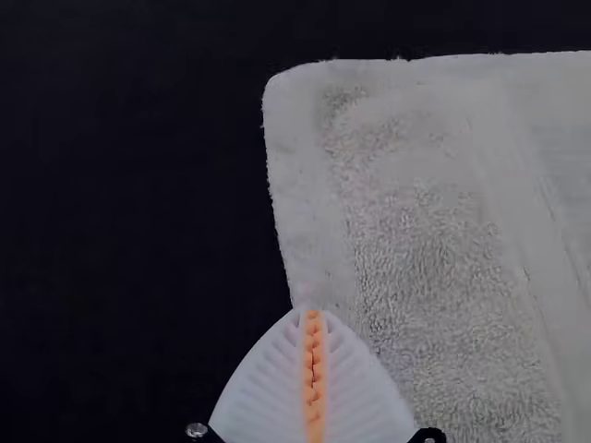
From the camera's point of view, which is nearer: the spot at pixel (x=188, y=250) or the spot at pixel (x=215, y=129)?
The spot at pixel (x=188, y=250)
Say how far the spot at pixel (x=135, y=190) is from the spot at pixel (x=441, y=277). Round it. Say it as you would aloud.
Eleven centimetres
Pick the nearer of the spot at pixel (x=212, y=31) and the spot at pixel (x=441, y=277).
The spot at pixel (x=441, y=277)
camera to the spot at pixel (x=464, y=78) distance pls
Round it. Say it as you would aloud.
Nineteen centimetres
